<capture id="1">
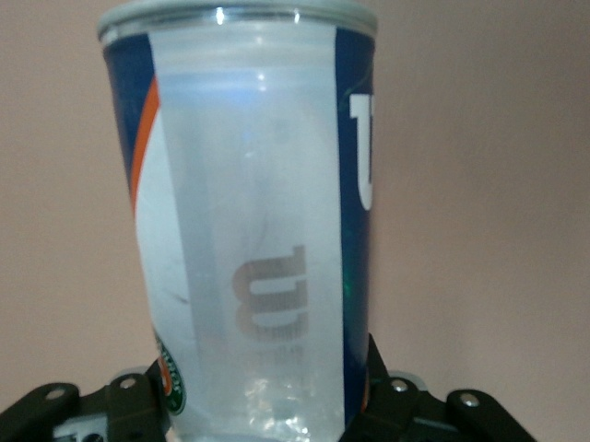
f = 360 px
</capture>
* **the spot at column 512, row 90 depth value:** 20 cm
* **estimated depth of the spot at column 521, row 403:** 22 cm
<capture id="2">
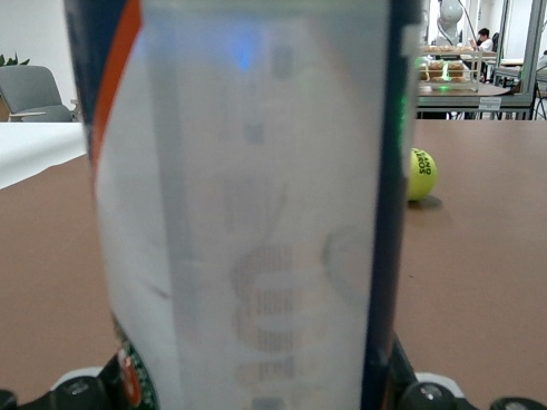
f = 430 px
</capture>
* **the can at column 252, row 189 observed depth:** 8 cm
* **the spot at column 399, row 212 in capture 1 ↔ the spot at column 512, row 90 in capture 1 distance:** 9 cm
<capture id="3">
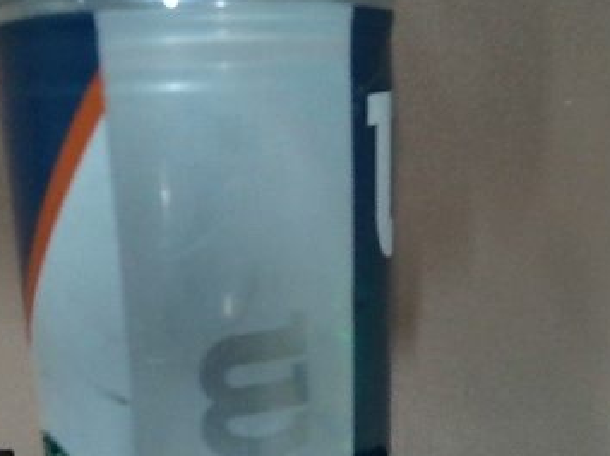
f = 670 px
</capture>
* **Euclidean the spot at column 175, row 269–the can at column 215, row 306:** 1 cm
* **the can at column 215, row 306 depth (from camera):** 10 cm
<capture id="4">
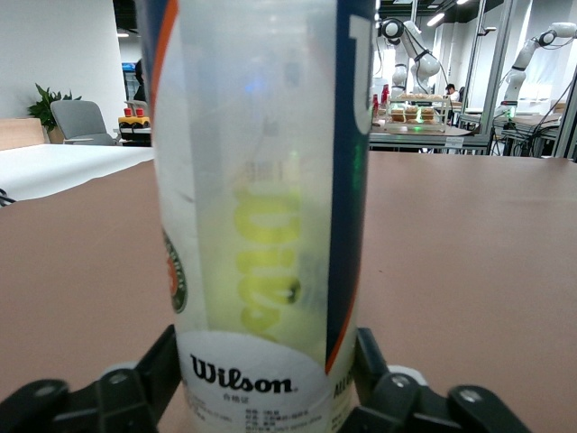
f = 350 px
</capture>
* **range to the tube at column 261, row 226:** 9 cm
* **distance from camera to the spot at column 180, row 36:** 8 cm
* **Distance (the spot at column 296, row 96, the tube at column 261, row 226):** 3 cm
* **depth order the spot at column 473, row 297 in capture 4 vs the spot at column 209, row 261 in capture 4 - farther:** the spot at column 473, row 297 in capture 4
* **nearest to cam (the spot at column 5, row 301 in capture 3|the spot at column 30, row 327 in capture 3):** the spot at column 30, row 327 in capture 3
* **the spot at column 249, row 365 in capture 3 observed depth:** 11 cm
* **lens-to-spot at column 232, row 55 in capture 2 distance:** 7 cm
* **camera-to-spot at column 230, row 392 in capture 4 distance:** 11 cm
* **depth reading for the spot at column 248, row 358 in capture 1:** 9 cm
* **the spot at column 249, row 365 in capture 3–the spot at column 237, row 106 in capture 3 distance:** 4 cm
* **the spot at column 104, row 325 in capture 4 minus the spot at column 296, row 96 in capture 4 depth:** 19 cm
